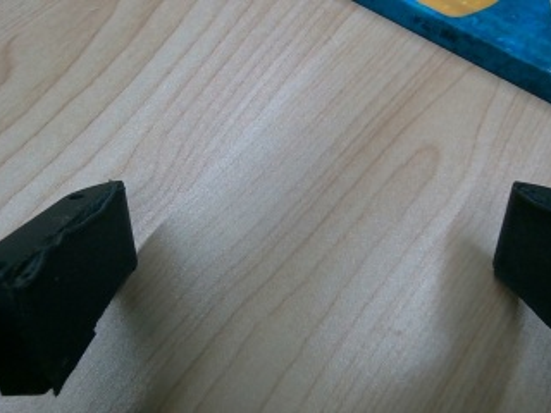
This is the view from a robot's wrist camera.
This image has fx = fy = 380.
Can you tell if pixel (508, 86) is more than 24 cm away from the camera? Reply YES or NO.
NO.
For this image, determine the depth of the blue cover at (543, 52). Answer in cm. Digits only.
11.3
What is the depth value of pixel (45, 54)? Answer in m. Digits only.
0.125
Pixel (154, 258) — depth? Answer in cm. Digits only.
9.8
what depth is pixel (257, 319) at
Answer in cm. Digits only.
9.2
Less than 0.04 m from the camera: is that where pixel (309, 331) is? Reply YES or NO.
NO.
